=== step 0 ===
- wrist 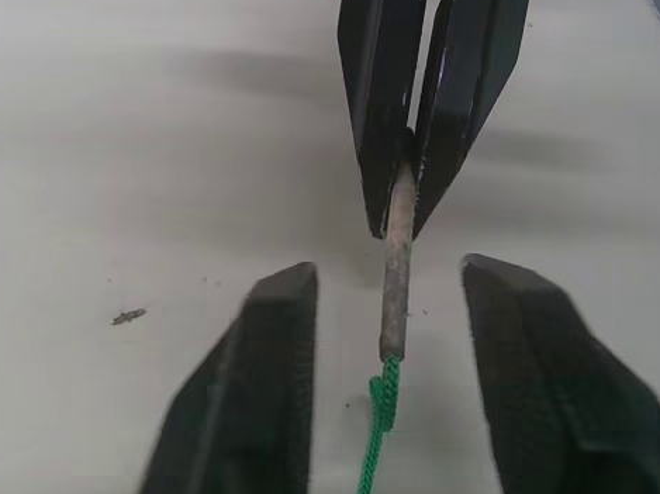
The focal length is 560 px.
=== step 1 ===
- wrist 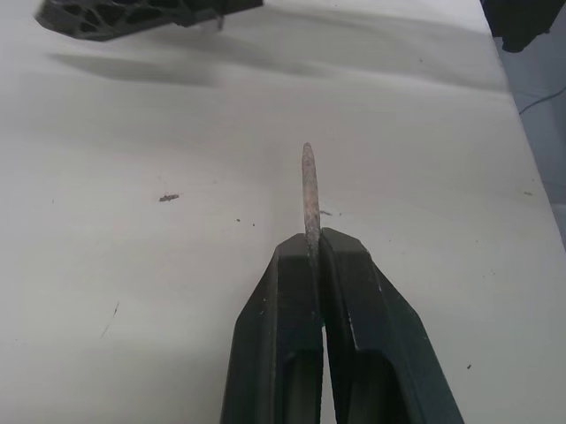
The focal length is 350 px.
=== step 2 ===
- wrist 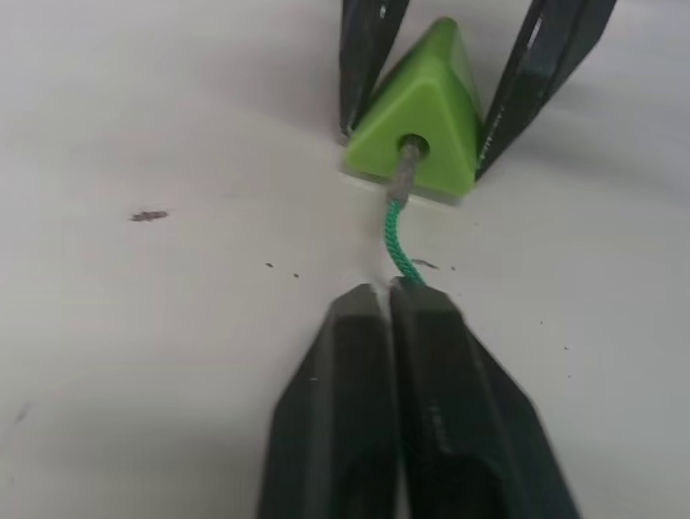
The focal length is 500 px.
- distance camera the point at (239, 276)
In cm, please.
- 9.9 cm
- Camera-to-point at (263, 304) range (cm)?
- 9.6 cm
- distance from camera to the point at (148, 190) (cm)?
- 10.8 cm
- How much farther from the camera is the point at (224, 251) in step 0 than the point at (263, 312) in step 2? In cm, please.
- 3.6 cm
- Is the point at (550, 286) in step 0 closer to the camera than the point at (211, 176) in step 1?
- yep
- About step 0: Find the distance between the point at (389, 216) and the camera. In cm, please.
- 10.3 cm
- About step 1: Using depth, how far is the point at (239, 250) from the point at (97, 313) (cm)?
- 4.7 cm
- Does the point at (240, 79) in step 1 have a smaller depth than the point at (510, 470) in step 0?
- nope
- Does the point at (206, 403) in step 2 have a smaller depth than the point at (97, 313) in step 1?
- yep
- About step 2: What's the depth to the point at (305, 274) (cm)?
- 10.2 cm
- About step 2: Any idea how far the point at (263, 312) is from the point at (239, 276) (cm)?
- 1.0 cm
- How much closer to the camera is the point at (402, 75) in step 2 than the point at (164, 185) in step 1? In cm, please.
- 2.1 cm
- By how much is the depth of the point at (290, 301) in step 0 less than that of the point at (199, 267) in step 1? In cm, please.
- 3.8 cm
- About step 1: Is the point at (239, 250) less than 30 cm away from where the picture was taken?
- yep
